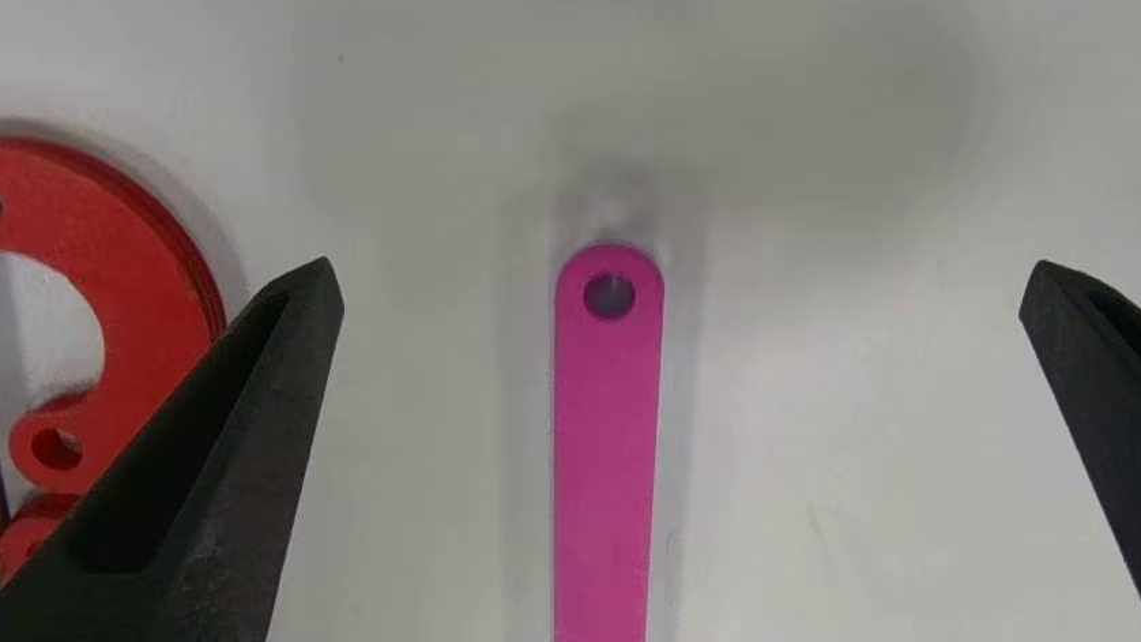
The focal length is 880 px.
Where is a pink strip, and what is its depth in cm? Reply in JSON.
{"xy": [610, 280], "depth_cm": 16.6}
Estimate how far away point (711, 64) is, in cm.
15.8
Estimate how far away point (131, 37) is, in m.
0.15
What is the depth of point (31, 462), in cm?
17.3
